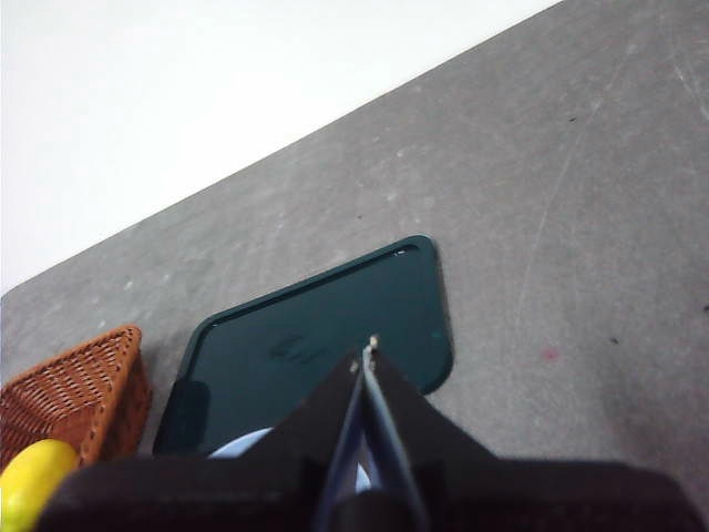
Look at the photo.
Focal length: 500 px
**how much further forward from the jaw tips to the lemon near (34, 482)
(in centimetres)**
18.8 cm ahead.

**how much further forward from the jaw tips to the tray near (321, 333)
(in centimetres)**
26.4 cm ahead.

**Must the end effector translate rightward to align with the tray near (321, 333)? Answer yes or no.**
No

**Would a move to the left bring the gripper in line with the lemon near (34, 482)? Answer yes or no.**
Yes

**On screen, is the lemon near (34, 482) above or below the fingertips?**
The lemon near (34, 482) appears below the fingertips in the camera image.

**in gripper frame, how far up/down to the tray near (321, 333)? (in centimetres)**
Shift 13.2 cm down.

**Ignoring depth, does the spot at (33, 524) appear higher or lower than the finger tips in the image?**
In the image, the spot at (33, 524) appears lower than the finger tips.

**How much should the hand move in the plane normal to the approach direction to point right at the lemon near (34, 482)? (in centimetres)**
Move 24.9 cm left and 21.8 cm down.

